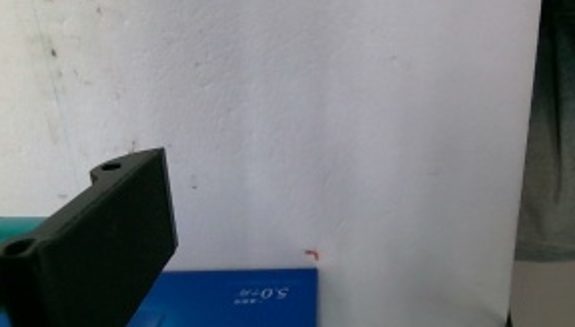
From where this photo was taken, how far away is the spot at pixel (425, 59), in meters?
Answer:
0.260 m.
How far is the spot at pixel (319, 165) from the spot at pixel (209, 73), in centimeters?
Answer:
9.0 cm.
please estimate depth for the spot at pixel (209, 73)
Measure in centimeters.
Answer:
27.4 cm.
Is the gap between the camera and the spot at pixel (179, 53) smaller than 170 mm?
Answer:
Nope.
